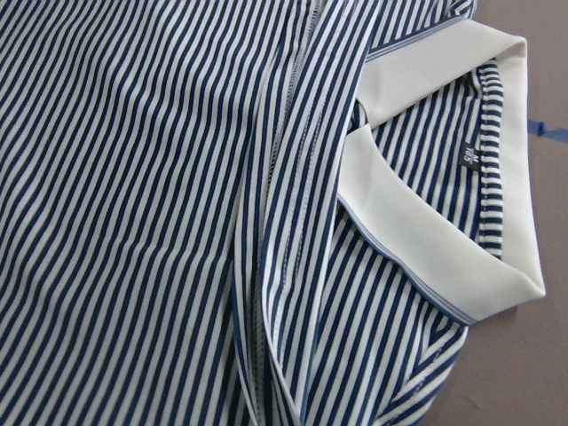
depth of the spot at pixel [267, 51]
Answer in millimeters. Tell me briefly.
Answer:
Around 261 mm.
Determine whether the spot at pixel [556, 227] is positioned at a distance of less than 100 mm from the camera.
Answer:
no
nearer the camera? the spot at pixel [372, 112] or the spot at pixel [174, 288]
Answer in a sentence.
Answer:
The closer one is the spot at pixel [174, 288].
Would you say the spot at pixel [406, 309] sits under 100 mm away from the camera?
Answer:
no
